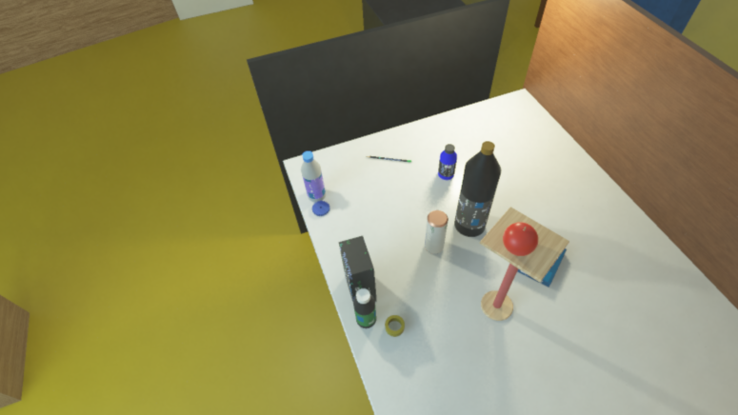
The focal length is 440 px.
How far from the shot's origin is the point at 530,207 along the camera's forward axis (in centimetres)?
125.3

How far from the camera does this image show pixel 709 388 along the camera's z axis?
3.079ft

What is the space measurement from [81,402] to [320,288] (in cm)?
99.2

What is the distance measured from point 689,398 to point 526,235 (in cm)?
56.6

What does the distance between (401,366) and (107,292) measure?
1.57 meters

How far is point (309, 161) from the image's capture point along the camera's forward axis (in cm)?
118.4

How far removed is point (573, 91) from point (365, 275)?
0.90 meters

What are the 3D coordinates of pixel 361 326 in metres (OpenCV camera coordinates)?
(-0.018, 0.286, 1.055)

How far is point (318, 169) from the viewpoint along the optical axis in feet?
3.99

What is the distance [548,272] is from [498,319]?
18.6cm

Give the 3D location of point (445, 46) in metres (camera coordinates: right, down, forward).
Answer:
(0.276, -0.583, 1.577)

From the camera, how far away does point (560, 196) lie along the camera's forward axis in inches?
50.11

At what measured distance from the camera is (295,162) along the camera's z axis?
140.7cm

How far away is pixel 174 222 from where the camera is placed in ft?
7.20

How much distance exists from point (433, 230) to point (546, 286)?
0.32 metres

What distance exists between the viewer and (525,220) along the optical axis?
2.857ft

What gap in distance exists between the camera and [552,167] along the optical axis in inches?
52.77

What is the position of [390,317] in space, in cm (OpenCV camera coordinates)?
(5.3, 26.6, 105.6)
